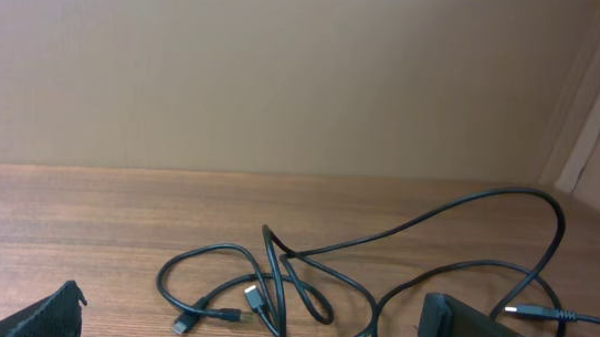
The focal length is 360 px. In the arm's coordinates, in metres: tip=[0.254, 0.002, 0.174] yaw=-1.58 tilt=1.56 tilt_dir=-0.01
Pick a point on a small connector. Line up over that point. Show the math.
Small connector: at (533, 312)
Going straight down, the gripper lands: below the picture
Gap right in the picture ≈ 0.274 m
Gap up in the picture ≈ 0.185 m
Picture right, in the arm's axes = (cos(yaw), sin(yaw)) = (cos(-1.58), sin(-1.58)) = (-0.009, -1.000)
Picture up, in the arm's axes = (-sin(yaw), cos(yaw)) = (1.000, -0.009)
Move = gap right * picture right + gap up * picture up = 0.274 * (-0.009, -1.000) + 0.185 * (1.000, -0.009) = (0.183, -0.276) m
Target = tip + move = (0.254, 0.002) + (0.183, -0.276) = (0.437, -0.274) m
Distance to move = sqrt(0.183^2 + (-0.276)^2) = 0.331 m
Already lined up (within 0.02 m)? 0.331 >= 0.02, so no
